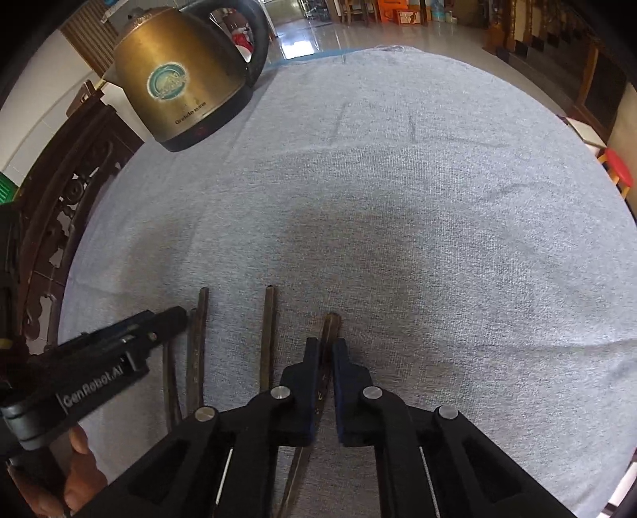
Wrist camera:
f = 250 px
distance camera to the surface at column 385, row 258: 13.5 centimeters
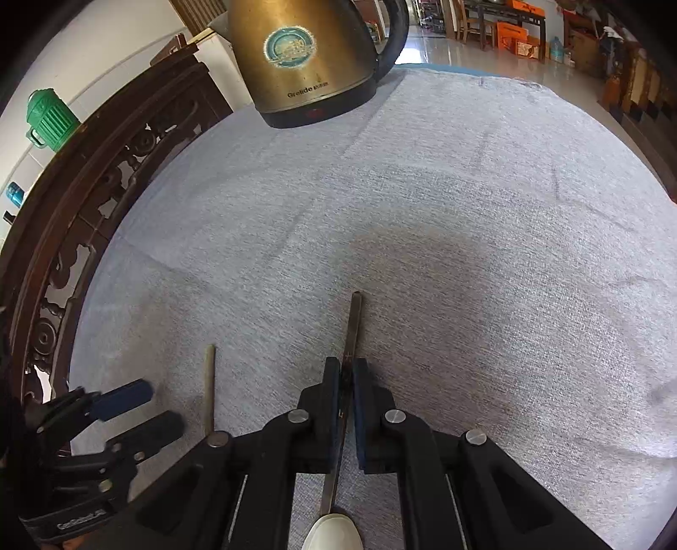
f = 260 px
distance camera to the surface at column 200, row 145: 32.5 centimeters
